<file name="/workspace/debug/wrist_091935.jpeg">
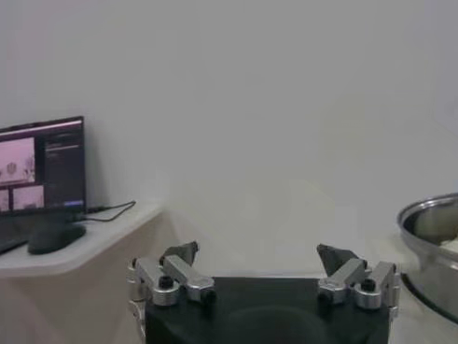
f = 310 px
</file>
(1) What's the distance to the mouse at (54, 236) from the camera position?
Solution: 0.550m
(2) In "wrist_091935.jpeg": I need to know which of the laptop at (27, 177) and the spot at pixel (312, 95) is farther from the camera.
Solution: the laptop at (27, 177)
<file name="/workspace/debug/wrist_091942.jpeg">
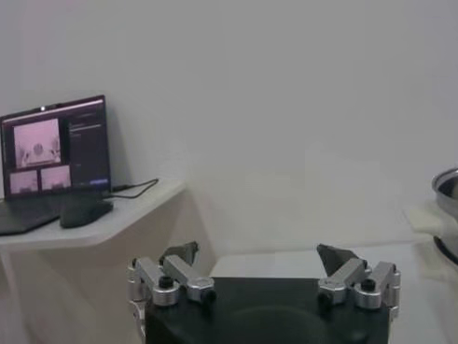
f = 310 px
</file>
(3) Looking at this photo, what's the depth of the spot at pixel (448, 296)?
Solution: 0.376m
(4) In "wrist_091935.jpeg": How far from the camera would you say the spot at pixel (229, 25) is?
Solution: 0.716m
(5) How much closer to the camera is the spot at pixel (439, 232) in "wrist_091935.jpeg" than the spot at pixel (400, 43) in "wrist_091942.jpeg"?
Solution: 0.175m
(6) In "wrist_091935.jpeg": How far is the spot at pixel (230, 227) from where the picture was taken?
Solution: 0.774m
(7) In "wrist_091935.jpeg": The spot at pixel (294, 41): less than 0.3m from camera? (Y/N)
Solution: N
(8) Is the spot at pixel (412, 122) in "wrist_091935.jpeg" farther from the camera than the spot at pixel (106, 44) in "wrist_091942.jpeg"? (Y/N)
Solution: N
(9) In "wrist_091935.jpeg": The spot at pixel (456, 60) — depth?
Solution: 0.613m
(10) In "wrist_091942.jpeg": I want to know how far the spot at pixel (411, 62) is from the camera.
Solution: 0.617m
